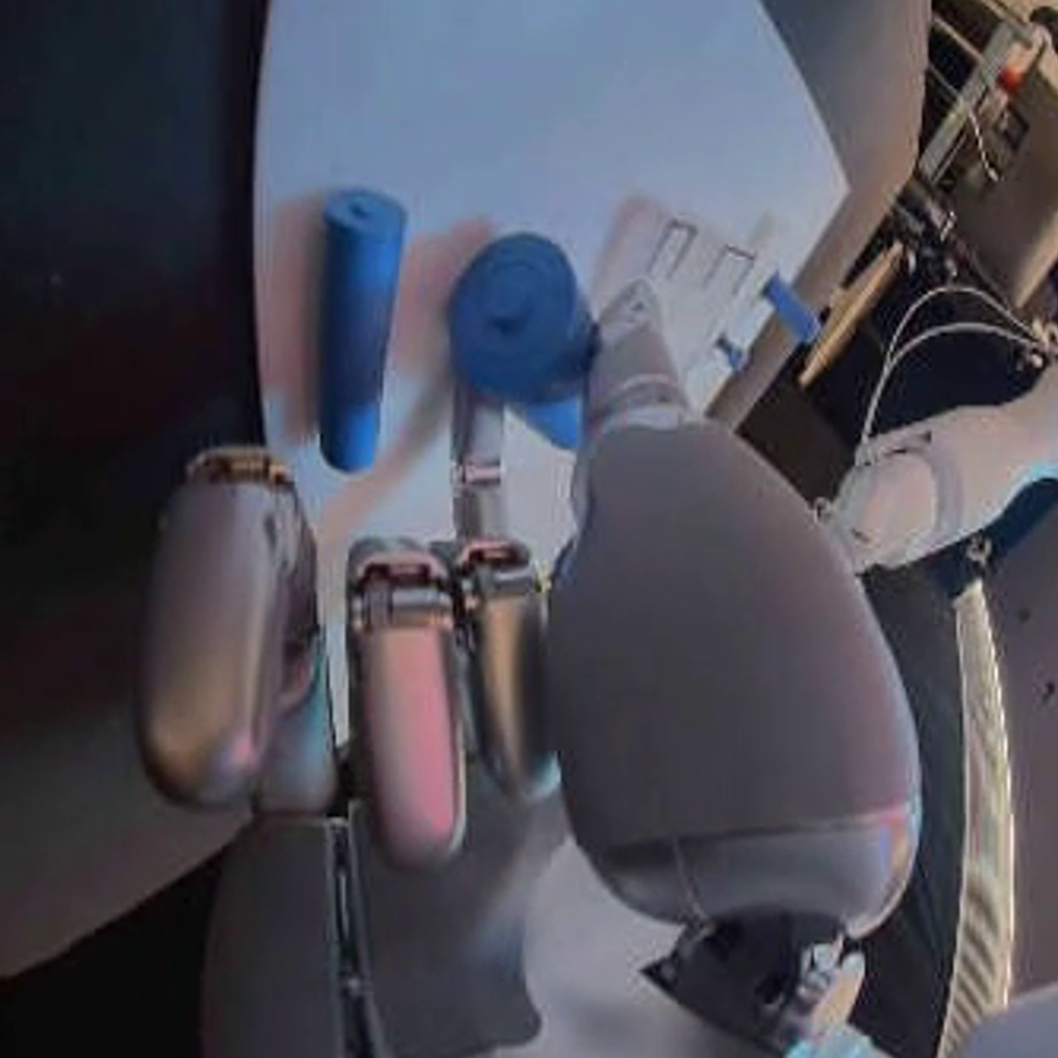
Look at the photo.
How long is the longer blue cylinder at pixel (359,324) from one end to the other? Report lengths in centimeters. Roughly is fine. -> 5
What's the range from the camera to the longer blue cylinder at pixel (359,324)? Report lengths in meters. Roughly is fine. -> 0.07
